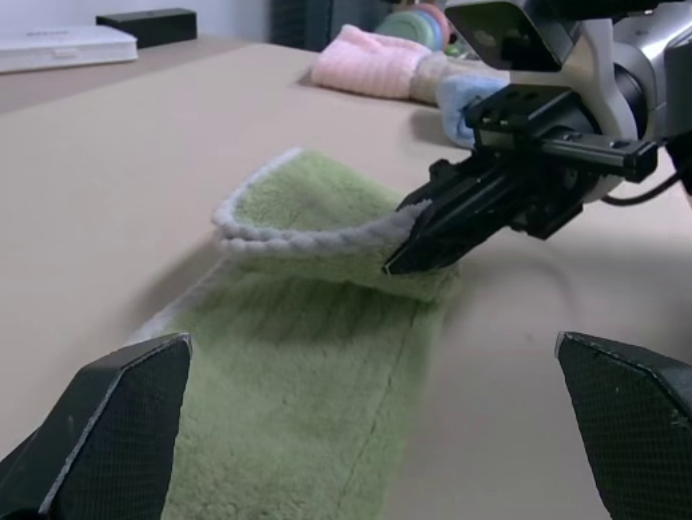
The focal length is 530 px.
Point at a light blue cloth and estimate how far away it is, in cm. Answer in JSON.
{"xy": [464, 90], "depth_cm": 49.1}
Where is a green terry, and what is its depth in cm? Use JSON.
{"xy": [313, 344], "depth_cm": 22.5}
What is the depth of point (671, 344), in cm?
26.8
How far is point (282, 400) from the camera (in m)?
0.200
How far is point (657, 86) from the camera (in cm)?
23.4
